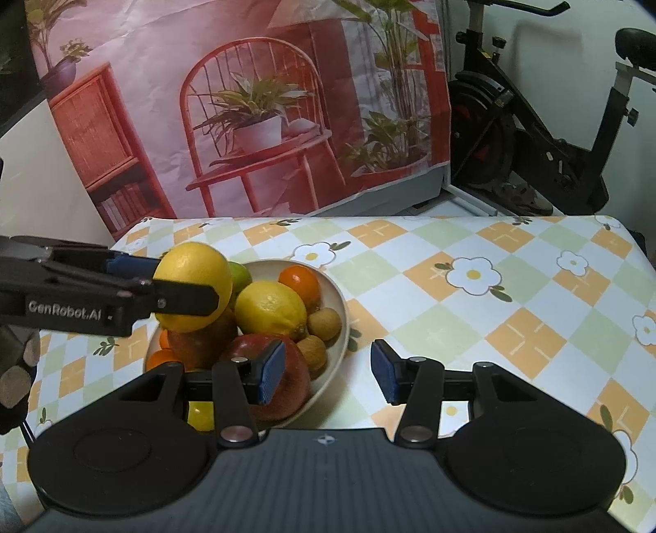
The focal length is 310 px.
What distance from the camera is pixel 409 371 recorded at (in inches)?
3.76

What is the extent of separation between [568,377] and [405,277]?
184 mm

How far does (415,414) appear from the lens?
0.063 metres

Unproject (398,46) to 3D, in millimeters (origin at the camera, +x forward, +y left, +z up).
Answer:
(790, -238, 741)

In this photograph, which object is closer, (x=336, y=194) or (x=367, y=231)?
(x=367, y=231)

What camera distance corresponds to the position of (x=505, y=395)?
0.239 ft

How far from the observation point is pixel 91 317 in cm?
9.8

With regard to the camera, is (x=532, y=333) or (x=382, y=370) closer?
(x=382, y=370)

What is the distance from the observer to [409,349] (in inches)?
9.25

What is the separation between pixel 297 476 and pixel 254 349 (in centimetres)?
14.0

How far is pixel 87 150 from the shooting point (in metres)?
0.583

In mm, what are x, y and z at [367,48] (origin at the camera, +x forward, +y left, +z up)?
(766, -131, 696)

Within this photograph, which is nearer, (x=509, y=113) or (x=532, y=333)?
(x=532, y=333)

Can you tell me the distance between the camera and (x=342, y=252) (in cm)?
35.3

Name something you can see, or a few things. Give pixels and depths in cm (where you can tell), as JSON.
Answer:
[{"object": "printed backdrop", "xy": [246, 107], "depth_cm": 73.9}, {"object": "red apple", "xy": [287, 381]}, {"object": "brownish apple", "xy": [205, 345], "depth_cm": 21.5}, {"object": "green fruit", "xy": [240, 275], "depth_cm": 29.1}, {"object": "checked flower-print cloth", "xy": [492, 312], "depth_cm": 24.0}, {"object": "bowl", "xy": [340, 312], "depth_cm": 25.2}]

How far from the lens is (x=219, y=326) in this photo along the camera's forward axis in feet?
0.730

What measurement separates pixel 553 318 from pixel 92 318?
12.63 inches

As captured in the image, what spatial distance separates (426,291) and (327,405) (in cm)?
14.0
